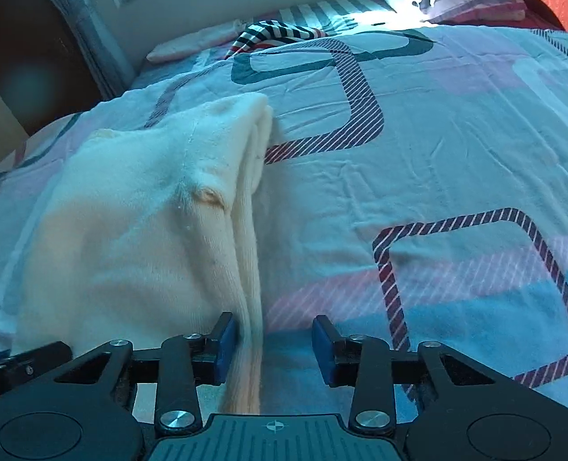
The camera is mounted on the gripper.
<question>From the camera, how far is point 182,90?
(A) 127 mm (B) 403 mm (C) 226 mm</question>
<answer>(B)</answer>
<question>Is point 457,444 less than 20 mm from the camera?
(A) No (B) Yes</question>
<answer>(A)</answer>
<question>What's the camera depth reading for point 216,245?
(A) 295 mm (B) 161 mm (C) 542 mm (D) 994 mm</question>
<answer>(B)</answer>
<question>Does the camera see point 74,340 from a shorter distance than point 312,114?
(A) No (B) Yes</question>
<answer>(B)</answer>
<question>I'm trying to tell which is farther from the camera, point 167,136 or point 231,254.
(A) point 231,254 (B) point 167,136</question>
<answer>(B)</answer>
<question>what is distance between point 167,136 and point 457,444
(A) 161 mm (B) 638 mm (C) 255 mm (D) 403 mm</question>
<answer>(C)</answer>
